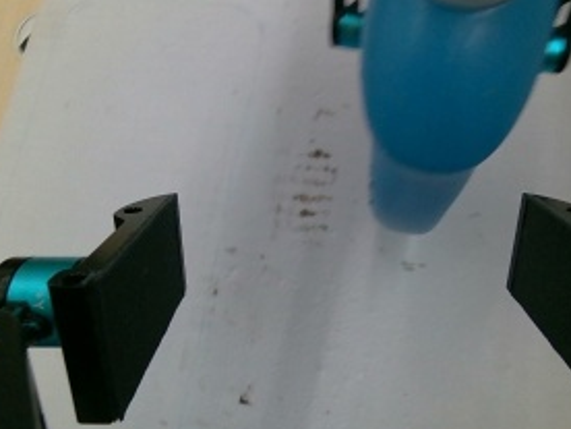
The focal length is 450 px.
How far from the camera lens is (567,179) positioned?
0.309 meters

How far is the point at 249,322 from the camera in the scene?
32.0cm

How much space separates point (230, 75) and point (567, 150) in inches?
10.29

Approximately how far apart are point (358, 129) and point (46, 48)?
277 mm

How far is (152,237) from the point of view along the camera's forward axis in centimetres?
9.3

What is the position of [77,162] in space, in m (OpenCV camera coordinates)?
(-0.165, -0.041, 0.366)

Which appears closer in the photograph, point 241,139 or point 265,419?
point 265,419

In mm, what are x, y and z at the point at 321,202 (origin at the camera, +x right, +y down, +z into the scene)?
(27, -9, 331)

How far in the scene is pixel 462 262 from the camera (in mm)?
308

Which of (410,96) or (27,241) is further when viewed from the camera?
(27,241)

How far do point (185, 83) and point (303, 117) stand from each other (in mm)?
101

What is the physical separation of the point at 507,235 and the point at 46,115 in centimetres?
37.3

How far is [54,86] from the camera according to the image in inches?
15.11

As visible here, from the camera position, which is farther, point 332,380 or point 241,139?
point 241,139

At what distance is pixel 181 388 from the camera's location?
317mm

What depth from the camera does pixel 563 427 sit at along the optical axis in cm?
27.8

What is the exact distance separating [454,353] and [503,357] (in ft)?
0.106

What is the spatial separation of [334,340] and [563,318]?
23.5 cm

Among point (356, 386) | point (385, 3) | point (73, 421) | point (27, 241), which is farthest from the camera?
point (27, 241)

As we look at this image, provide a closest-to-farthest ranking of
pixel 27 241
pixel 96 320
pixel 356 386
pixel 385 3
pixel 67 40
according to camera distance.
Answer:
pixel 96 320, pixel 385 3, pixel 356 386, pixel 27 241, pixel 67 40

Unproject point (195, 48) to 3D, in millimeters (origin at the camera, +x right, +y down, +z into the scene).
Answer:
(-73, -136, 372)

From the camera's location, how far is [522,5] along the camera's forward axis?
11.1cm

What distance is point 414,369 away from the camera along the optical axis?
29.8 centimetres
